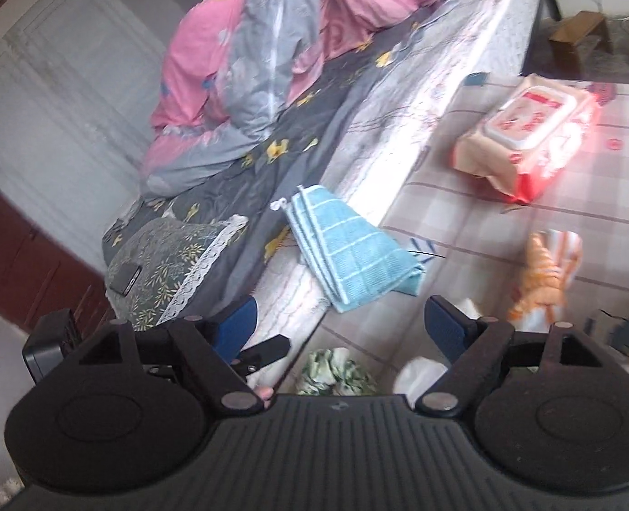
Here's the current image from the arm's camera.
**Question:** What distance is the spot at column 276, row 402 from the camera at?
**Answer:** Roughly 5.7 centimeters.

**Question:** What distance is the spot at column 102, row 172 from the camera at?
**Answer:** Roughly 218.1 centimeters.

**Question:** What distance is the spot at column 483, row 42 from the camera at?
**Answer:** Roughly 50.9 centimeters.

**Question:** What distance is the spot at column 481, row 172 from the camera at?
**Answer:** Roughly 35.1 centimeters.

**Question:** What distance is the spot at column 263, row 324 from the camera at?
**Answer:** Roughly 38.3 centimeters.

